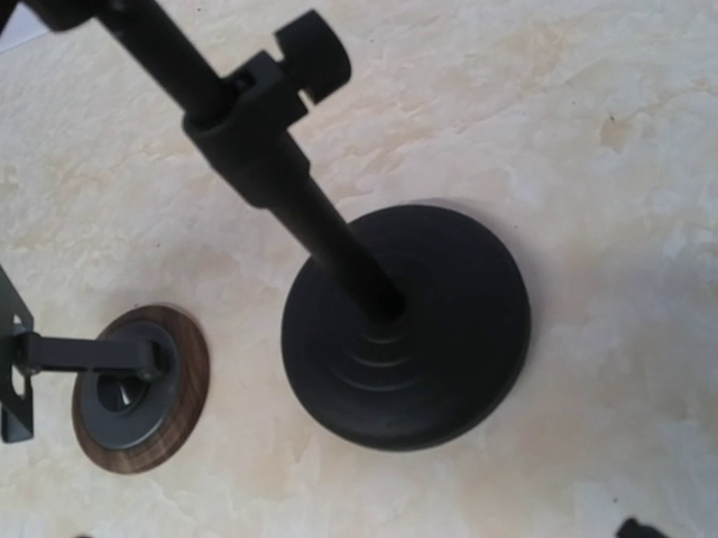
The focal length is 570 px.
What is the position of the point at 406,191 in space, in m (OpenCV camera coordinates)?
(0.027, -0.040, 0.286)

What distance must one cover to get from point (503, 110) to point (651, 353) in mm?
144

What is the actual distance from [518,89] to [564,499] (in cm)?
20.2

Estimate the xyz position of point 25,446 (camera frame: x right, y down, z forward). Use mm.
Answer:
(-200, 108, 313)

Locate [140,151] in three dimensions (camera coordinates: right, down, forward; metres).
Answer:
(-0.152, -0.084, 0.390)

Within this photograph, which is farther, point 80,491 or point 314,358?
point 80,491

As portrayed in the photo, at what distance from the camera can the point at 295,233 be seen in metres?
0.173

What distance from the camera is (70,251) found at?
37.4cm

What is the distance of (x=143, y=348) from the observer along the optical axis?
27.5 cm

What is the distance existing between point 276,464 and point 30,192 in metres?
0.331

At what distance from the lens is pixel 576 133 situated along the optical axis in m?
0.263

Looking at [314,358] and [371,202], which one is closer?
[314,358]

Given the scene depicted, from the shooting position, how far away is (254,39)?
1.306 ft

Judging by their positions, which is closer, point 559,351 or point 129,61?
point 559,351

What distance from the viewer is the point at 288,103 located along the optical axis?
133 mm

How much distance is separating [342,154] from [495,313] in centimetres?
13.7

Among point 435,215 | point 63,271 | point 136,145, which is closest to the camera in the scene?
point 435,215

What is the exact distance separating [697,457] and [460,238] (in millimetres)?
129

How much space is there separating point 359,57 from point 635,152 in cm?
17.9

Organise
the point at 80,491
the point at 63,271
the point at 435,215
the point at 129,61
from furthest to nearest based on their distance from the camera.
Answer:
1. the point at 129,61
2. the point at 63,271
3. the point at 80,491
4. the point at 435,215

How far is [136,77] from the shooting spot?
0.441 meters

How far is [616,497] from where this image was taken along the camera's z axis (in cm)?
19.1

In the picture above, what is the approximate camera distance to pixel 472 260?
23.7cm
